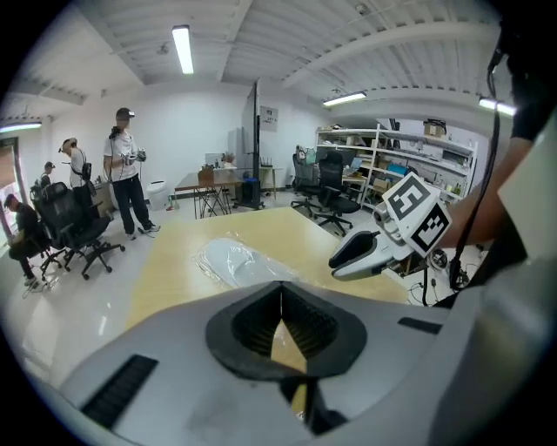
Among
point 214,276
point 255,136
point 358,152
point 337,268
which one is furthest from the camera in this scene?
point 358,152

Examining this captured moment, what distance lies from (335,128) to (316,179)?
86.19 inches

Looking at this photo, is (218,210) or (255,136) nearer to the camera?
(255,136)

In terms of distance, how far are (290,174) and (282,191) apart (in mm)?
549

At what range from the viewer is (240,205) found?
8.102 ft

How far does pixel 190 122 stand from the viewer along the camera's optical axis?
2.190 metres

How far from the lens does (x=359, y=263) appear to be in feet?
0.573

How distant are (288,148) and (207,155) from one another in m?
2.264

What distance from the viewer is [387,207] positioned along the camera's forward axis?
158 millimetres

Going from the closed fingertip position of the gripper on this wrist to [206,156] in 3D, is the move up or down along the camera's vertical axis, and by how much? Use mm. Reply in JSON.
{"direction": "up", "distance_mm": 1112}

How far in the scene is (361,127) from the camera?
366.7 centimetres

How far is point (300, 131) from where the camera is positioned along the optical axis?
338.2 centimetres

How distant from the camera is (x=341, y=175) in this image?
2013 millimetres

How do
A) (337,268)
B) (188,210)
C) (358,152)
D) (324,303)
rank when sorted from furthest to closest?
(358,152) > (188,210) > (337,268) > (324,303)

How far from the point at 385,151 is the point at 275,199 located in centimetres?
275.3

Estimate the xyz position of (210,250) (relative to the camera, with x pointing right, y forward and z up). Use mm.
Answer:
(-197, 344, -89)

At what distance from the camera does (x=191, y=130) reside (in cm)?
227.9

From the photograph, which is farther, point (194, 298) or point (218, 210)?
point (218, 210)

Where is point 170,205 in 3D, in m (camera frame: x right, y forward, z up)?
(-2.421, 2.417, 0.307)

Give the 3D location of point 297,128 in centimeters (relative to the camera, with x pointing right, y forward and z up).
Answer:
(50.1, 328.8, 256.9)

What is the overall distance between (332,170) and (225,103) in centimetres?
286.9

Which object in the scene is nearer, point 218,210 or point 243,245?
point 243,245

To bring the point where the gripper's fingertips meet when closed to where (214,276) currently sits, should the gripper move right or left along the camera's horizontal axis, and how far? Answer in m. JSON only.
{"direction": "left", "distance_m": 0.162}

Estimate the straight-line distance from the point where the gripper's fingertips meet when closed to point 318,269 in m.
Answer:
0.245

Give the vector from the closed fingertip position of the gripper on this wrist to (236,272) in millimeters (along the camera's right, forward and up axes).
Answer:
(-109, 178, -72)

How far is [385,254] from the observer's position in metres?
0.150

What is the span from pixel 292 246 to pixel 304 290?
0.322m
